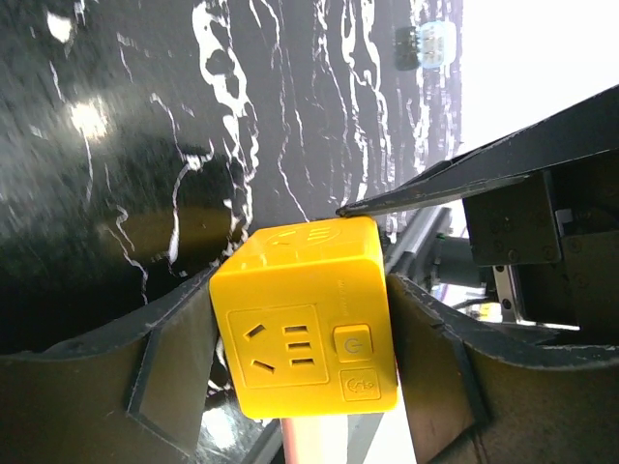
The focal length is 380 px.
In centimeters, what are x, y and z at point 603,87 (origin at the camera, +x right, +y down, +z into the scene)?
(44.5, -22.6, 56.8)

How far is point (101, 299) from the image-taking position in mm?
119

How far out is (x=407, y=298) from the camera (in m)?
0.12

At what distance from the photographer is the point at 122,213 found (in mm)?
122

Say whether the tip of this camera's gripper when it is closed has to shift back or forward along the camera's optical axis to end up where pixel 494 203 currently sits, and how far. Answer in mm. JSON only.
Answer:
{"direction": "forward", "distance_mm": 31}

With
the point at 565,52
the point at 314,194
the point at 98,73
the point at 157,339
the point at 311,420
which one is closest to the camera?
the point at 157,339

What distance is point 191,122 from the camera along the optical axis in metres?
0.14

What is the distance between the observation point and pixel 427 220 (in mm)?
484

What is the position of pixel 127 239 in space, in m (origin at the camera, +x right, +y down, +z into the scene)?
(-0.061, 0.001, 0.125)

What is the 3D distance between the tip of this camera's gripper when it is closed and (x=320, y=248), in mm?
23

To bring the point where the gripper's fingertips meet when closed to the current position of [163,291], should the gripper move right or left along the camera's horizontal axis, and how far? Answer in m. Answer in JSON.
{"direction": "left", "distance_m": 0.053}

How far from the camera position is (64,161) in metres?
0.10

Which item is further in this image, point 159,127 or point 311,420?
point 311,420

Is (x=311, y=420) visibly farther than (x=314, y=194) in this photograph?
No

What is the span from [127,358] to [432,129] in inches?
18.51

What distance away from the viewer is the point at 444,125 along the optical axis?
52.4cm

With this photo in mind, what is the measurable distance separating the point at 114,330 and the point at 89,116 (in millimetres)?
65

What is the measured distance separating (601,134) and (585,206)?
36 millimetres

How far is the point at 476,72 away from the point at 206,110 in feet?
2.04

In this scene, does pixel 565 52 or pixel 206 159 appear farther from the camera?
pixel 565 52

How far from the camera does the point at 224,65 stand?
0.15m

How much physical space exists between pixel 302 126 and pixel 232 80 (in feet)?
0.19

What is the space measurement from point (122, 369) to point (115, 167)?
75 millimetres

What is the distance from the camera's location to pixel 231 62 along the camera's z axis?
158 millimetres

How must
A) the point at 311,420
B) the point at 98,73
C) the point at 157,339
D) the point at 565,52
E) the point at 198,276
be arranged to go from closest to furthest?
the point at 157,339, the point at 98,73, the point at 198,276, the point at 311,420, the point at 565,52

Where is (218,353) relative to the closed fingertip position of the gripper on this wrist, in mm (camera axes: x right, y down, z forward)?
(-39, 33, 18)

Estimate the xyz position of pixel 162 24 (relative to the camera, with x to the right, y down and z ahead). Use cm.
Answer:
(-5.1, -7.3, 12.8)
